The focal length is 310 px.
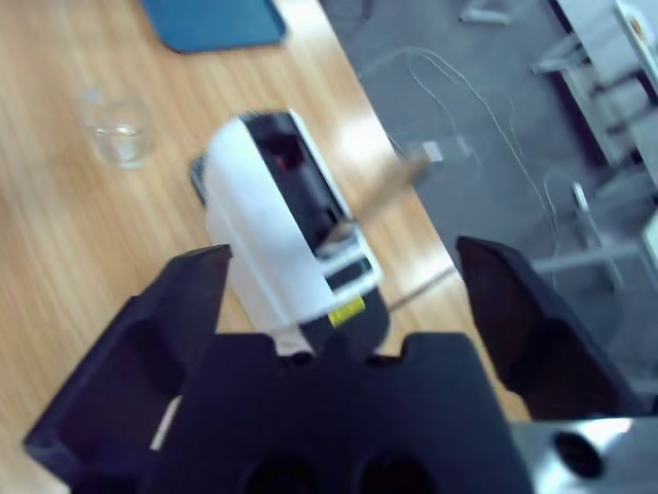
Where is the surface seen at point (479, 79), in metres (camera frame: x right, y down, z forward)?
(1.063, -1.366, 2.273)

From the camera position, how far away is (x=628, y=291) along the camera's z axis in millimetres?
2548

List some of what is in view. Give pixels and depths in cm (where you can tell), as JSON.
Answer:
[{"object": "glass", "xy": [118, 129]}, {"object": "machine", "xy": [278, 217], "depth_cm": 26.8}]

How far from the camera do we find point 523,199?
214.5cm

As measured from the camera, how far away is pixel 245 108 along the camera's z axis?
0.514 meters

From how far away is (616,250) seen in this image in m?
1.260

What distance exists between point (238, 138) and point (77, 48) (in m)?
0.374

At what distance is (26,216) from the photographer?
13.78 inches

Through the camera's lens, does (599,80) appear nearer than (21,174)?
No

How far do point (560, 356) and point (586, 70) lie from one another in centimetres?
438.6

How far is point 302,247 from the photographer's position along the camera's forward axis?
0.266 m

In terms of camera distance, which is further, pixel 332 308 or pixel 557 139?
pixel 557 139

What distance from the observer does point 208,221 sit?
39.9 cm

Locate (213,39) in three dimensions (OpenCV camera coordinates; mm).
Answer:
(-211, -378, 514)

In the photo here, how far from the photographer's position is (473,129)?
81.75 inches

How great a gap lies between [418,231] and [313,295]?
1.350 feet

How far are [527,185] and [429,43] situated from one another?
121.8 centimetres

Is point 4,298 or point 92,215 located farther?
point 92,215
